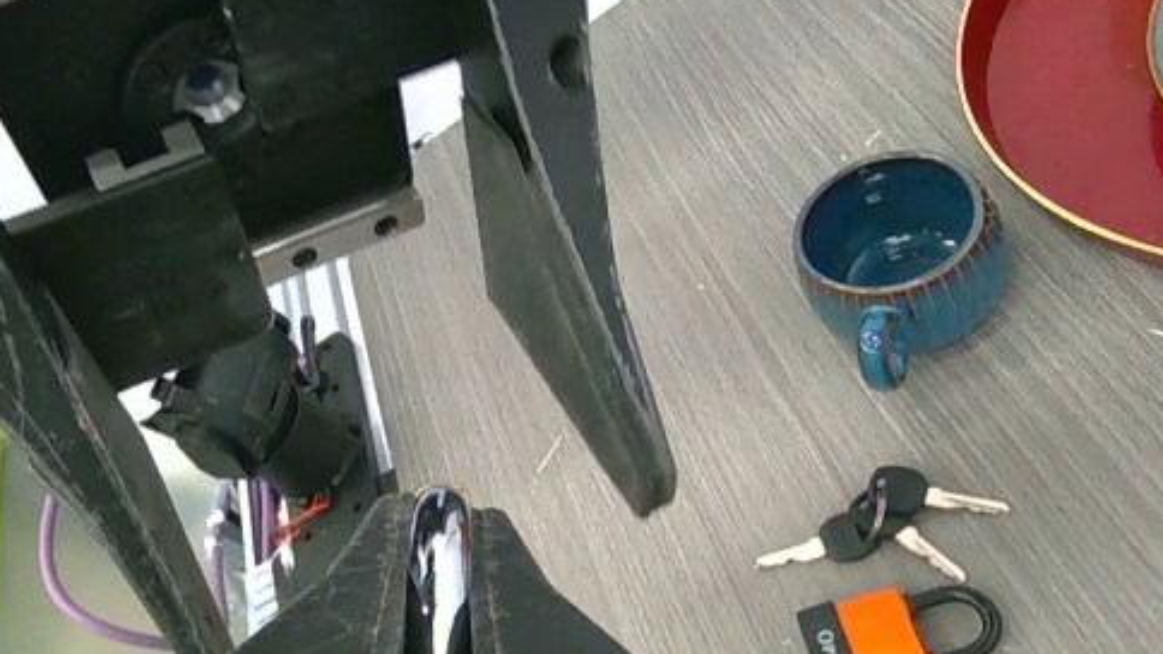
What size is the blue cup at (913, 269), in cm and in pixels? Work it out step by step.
Actual size: about 9.1 cm
Endpoints: (843, 172), (962, 338)
Size in the image = sqrt((962 - 843)^2 + (338 - 172)^2) = 204 px
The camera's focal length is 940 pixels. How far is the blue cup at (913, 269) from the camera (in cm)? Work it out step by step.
Distance = focal length * actual size / size in the image = 940 * 9.1 / 204 = 41.9 cm
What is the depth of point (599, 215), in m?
0.16
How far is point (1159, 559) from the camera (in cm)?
34.7
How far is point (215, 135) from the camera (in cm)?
18.4
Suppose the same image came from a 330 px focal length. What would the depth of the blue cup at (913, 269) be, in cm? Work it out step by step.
Distance = focal length * actual size / size in the image = 330 * 9.1 / 204 = 14.7 cm
